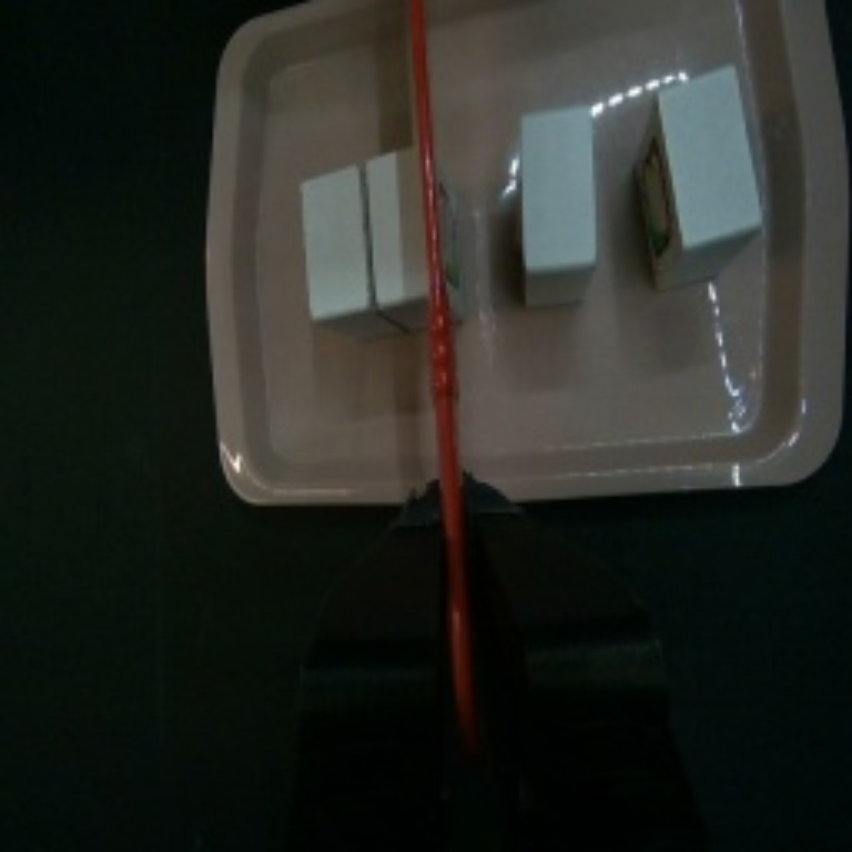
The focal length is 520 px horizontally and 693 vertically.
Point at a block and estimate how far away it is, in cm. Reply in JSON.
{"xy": [697, 178], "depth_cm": 15.2}
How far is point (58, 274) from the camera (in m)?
0.246
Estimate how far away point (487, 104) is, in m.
0.206
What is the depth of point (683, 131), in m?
0.154
